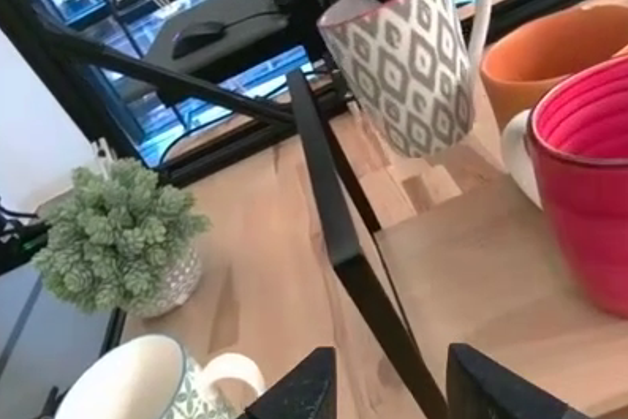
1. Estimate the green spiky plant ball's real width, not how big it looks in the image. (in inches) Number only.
4.0
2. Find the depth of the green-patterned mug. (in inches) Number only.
12.2
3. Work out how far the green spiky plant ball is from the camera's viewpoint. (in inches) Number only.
16.9
